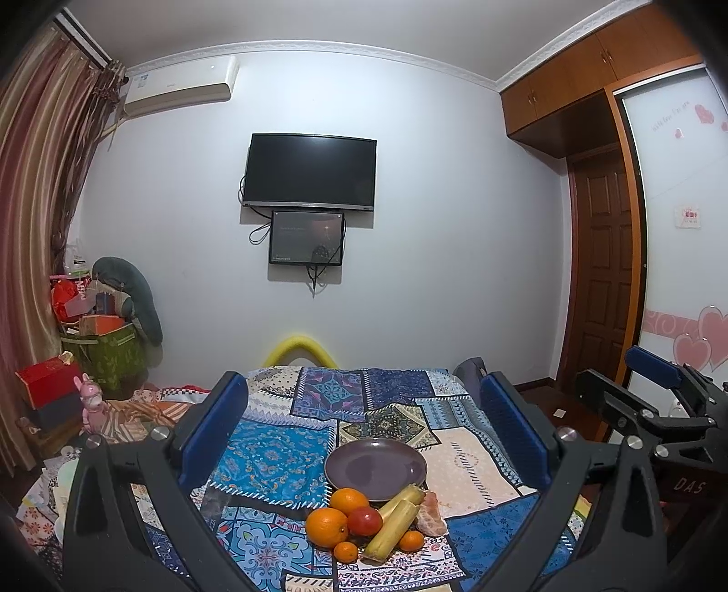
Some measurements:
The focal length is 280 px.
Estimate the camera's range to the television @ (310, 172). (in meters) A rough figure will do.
Depth: 1.40 meters.
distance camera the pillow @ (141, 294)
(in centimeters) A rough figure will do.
120 centimeters from the camera.
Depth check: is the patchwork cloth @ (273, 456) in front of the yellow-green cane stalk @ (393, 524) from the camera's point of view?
no
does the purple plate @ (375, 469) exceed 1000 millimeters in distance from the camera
no
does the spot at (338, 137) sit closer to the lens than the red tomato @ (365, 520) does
no
